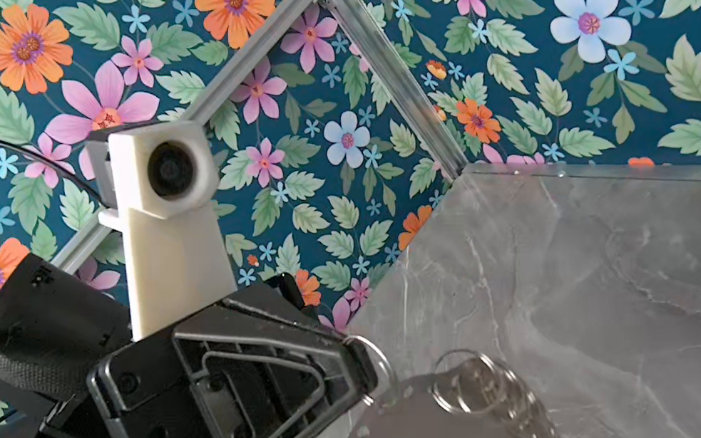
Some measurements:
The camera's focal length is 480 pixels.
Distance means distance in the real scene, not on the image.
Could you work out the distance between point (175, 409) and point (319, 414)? 2.5 in.
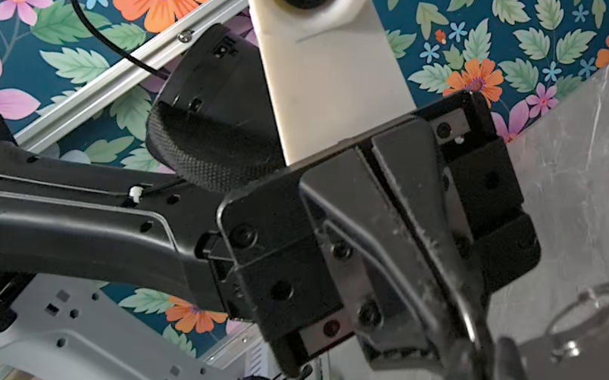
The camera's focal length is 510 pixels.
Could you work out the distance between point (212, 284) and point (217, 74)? 4.4 in.
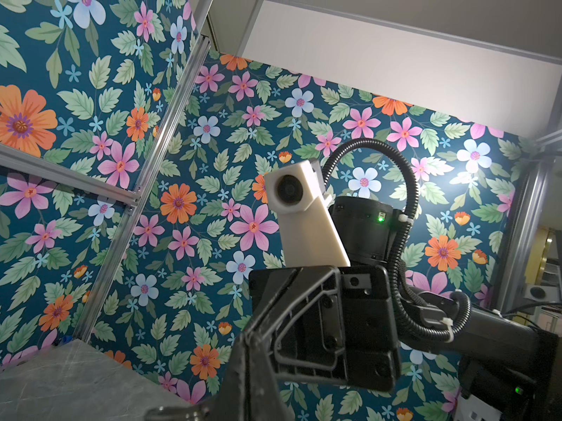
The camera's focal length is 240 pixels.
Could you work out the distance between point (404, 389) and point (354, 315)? 26.3 in.
